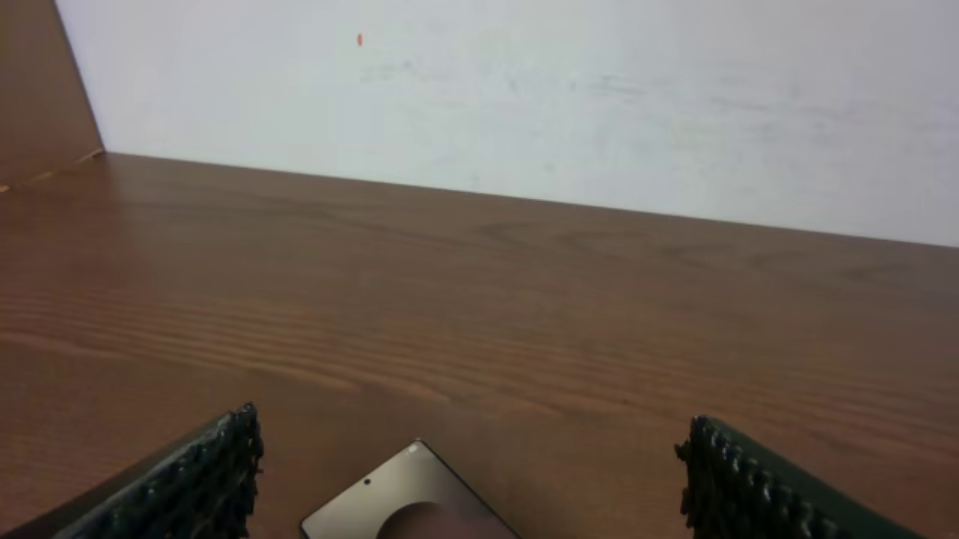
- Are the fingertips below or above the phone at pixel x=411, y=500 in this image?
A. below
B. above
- B.
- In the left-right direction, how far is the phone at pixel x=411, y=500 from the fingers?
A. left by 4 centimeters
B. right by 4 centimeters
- A.
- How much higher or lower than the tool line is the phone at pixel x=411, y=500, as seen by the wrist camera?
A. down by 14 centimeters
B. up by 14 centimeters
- A.
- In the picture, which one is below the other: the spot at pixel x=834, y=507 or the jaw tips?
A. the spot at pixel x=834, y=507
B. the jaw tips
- A.
